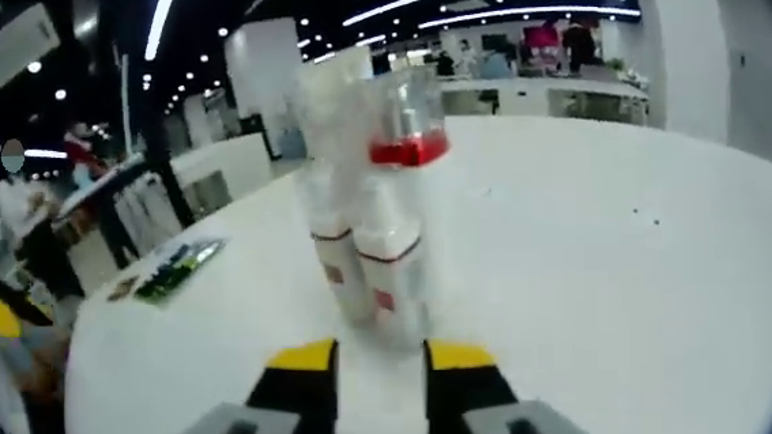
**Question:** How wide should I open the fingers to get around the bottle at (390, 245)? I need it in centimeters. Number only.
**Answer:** 3.4

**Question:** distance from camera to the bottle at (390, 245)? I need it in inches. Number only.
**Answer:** 5.4

